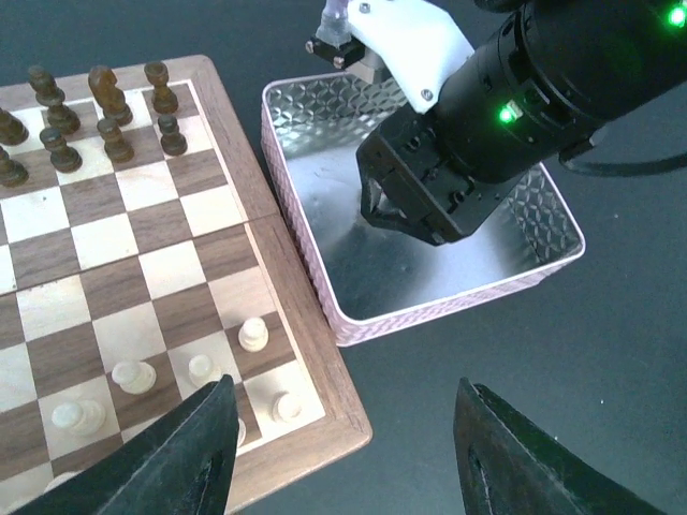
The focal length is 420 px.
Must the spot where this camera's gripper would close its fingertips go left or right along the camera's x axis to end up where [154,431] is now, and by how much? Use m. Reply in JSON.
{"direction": "left", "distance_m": 0.031}

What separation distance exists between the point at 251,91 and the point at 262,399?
0.770 ft

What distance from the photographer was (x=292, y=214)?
0.859ft

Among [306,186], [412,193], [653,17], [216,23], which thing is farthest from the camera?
[216,23]

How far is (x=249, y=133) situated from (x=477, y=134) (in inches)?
7.52

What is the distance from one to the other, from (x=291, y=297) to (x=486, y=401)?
0.567ft

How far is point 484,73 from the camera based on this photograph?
16.2cm

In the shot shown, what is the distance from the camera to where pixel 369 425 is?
223 mm

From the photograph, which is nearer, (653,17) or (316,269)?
(653,17)

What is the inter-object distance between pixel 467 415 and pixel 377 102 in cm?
27.7

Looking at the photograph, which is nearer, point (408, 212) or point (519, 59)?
point (519, 59)

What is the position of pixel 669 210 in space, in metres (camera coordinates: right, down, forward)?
(0.279, -0.042, 0.359)

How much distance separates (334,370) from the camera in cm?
23.0

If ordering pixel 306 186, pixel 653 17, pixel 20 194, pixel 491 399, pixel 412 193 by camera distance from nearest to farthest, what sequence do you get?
pixel 491 399 → pixel 653 17 → pixel 412 193 → pixel 20 194 → pixel 306 186

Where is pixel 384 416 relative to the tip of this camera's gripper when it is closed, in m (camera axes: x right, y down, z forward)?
(0.023, 0.060, 0.154)

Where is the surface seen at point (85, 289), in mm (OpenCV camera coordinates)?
(-139, 16, 223)

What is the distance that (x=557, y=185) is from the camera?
34.8 centimetres

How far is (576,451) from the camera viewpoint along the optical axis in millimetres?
264

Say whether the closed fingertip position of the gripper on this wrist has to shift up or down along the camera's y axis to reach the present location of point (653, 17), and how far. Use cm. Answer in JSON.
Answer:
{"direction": "up", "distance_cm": 9.9}

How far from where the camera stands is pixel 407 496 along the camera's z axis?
0.234 m

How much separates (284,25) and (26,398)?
335 millimetres

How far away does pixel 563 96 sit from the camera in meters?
0.143

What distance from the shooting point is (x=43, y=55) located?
1.013 ft

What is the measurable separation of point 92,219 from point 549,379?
0.300 meters

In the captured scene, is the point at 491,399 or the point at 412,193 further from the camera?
the point at 412,193

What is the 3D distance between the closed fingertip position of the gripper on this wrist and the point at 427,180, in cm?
12.1

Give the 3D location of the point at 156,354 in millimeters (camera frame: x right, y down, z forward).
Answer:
(-98, 49, 217)
